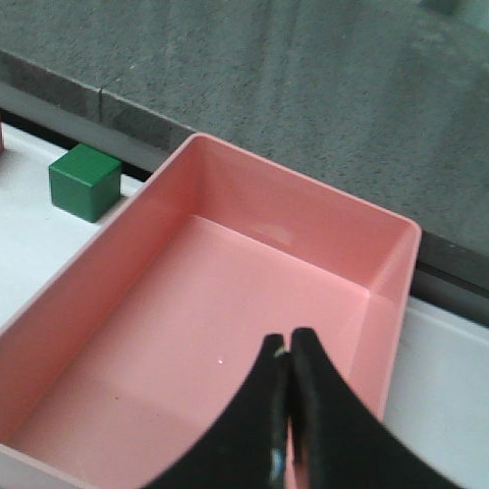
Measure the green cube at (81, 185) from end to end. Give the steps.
Real size ≈ 6.7 cm
Endpoints: (69, 212), (98, 151)
Size in pixels = √((98 - 69)² + (212 - 151)²) = 68 px
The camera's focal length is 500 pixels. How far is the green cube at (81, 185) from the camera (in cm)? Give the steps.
Depth = focal length × real size / size in pixels = 500 × 6.7 / 68 = 49.3 cm
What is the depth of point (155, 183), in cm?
42.4
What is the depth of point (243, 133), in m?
0.51
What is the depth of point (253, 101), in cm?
56.4
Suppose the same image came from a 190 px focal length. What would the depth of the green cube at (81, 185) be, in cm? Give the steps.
Depth = focal length × real size / size in pixels = 190 × 6.7 / 68 = 18.7 cm
